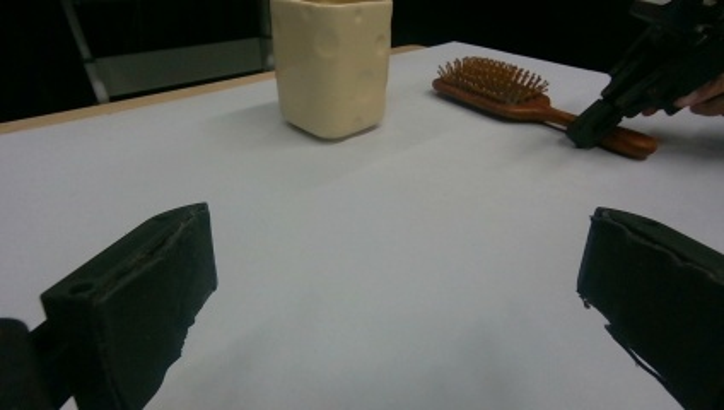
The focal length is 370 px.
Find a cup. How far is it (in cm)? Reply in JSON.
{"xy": [330, 33], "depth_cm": 27.9}
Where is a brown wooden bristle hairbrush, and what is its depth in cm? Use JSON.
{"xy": [480, 81], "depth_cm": 41.4}
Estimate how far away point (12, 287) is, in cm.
18.7
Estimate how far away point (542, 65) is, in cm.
57.9
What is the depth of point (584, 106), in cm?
43.4
